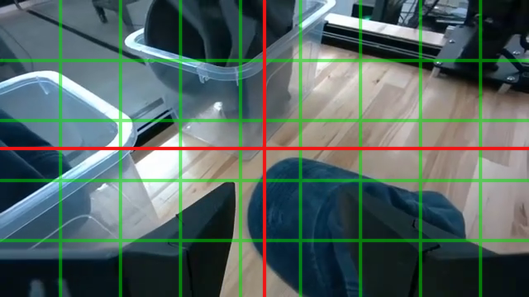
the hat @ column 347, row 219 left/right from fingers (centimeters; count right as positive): 1.9
